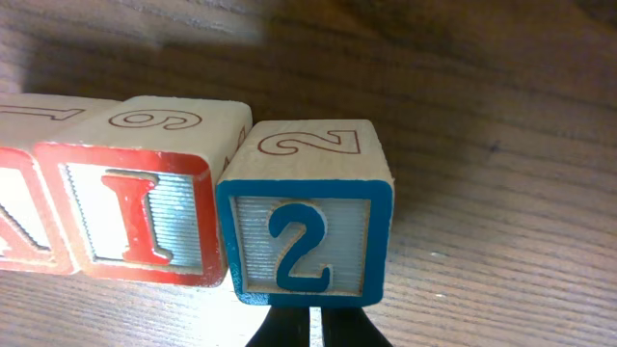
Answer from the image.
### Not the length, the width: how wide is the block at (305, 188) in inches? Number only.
1.2

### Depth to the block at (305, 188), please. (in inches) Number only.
2.1

